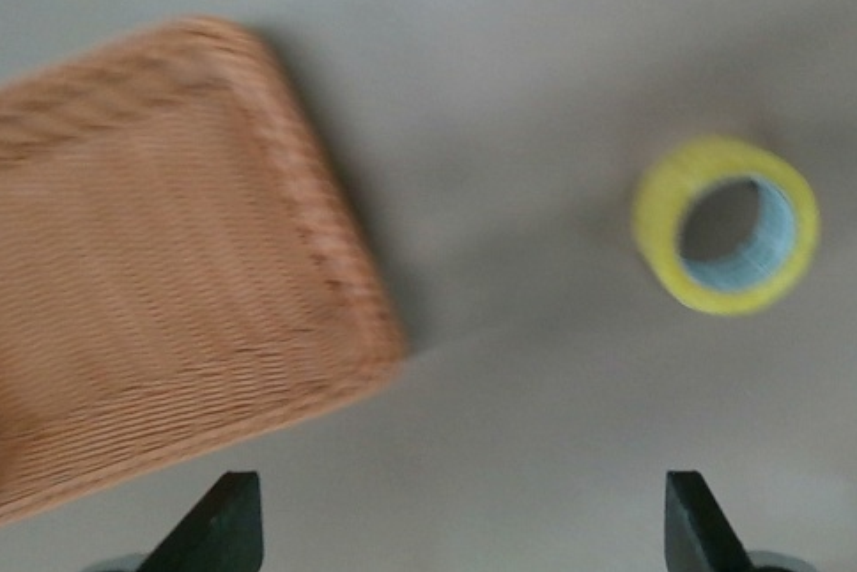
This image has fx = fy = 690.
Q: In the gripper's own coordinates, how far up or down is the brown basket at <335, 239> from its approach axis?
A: Up by 3.5 centimetres.
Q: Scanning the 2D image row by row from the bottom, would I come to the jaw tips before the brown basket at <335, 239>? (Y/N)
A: Y.
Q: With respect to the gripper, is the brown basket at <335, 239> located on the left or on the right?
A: left
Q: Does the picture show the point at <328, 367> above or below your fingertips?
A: Above.
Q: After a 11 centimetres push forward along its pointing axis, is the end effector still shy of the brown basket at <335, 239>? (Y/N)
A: Y.
